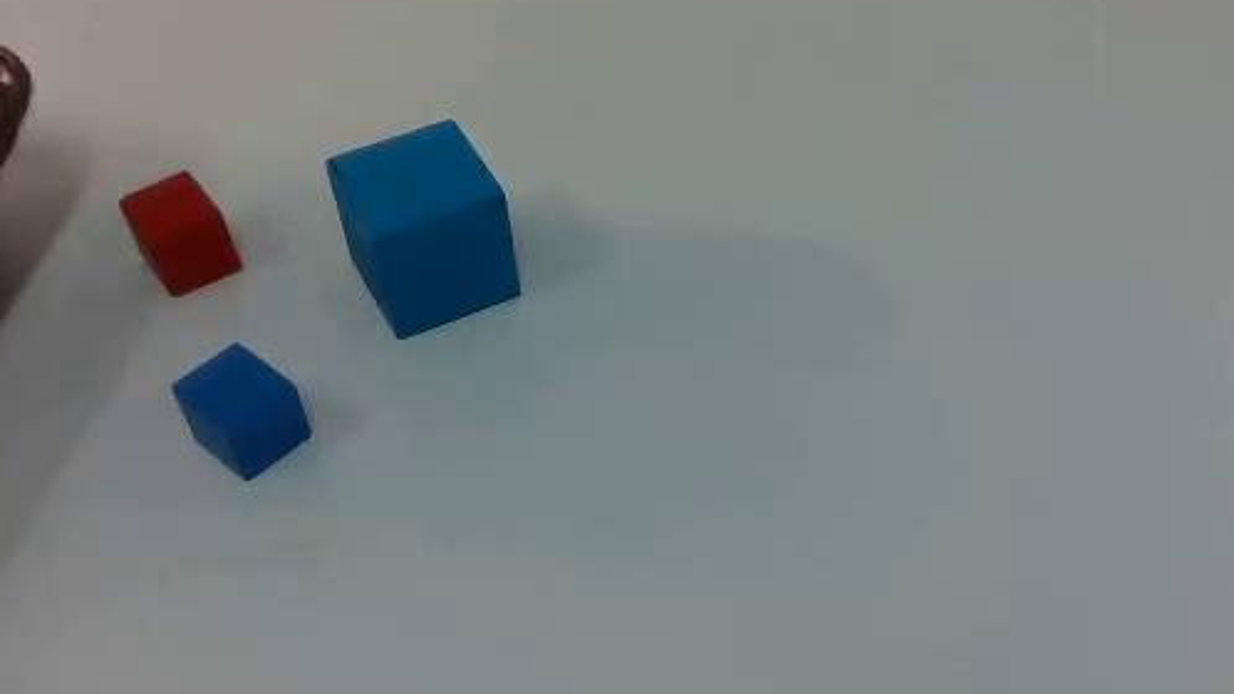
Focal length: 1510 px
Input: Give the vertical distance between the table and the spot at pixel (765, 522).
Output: 0.0 centimetres.
